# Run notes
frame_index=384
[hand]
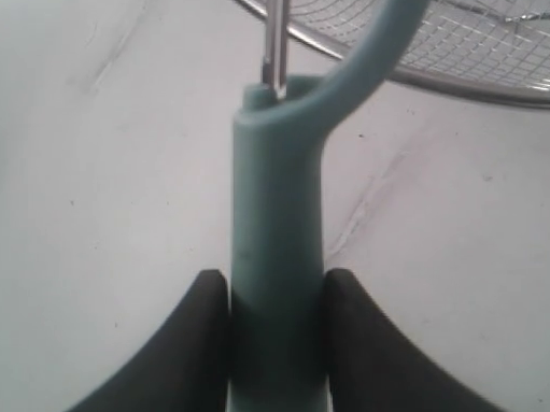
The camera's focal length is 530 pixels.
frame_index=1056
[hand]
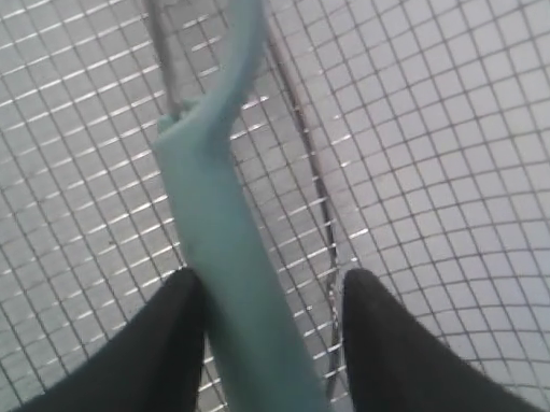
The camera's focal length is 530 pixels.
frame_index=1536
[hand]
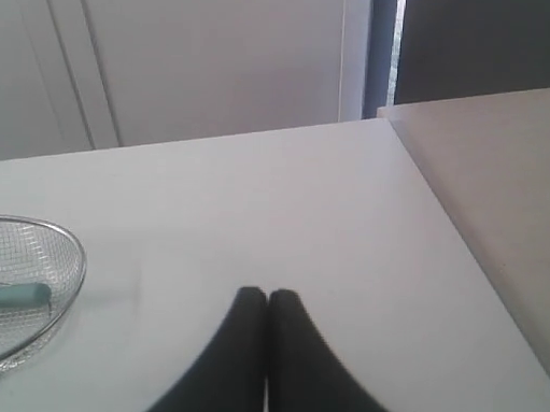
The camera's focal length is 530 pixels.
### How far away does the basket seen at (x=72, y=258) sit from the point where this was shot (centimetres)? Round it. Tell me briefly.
Somewhere near 57 centimetres.

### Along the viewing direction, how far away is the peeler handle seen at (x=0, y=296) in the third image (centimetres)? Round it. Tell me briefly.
Its depth is about 57 centimetres.

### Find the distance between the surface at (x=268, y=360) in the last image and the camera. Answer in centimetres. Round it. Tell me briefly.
It's roughly 9 centimetres from the lens.

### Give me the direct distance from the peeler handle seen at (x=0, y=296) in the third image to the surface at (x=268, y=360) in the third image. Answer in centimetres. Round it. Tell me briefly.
Best guess: 57 centimetres.

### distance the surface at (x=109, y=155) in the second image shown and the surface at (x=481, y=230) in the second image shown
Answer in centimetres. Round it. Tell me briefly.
~19 centimetres

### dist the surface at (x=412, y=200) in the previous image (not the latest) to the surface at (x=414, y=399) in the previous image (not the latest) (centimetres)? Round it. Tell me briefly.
About 21 centimetres.

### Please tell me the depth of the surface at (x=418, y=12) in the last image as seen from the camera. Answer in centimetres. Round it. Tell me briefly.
The camera is 95 centimetres from the surface at (x=418, y=12) in the last image.

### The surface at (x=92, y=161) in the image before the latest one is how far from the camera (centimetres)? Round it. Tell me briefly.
25 centimetres, roughly.

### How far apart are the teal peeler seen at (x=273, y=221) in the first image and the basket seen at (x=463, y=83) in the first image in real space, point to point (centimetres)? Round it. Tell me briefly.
Somewhere around 11 centimetres.

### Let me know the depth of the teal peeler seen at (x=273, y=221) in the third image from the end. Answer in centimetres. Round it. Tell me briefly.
Maybe 11 centimetres.

